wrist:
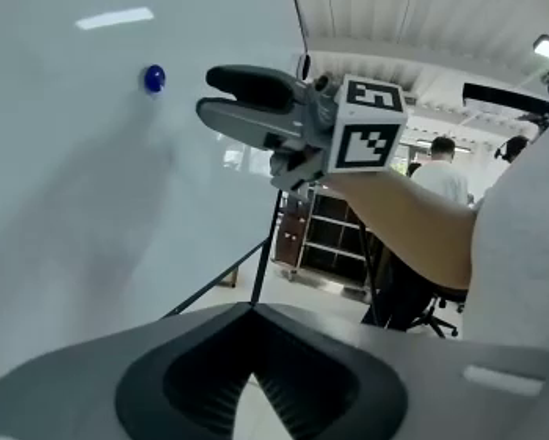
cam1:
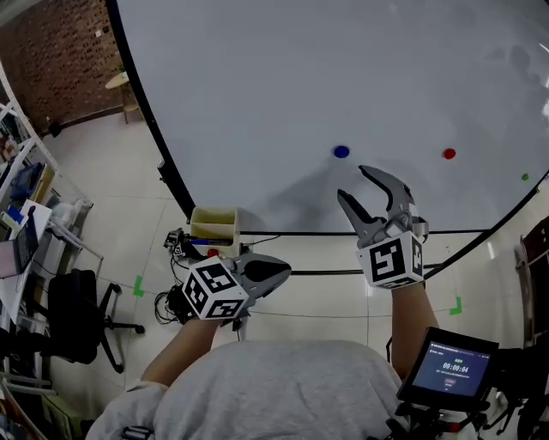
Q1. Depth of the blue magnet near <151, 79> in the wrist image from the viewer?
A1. 7.9 inches

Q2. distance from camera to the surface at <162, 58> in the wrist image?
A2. 8.3 inches

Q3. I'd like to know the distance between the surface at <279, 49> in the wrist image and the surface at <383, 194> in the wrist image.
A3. 21.6 inches

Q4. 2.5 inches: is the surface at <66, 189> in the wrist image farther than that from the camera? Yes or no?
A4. yes

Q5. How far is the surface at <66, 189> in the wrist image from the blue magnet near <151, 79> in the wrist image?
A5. 5.6 inches

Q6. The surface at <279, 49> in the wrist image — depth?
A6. 22.4 inches

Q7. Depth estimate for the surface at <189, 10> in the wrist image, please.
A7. 8.6 inches

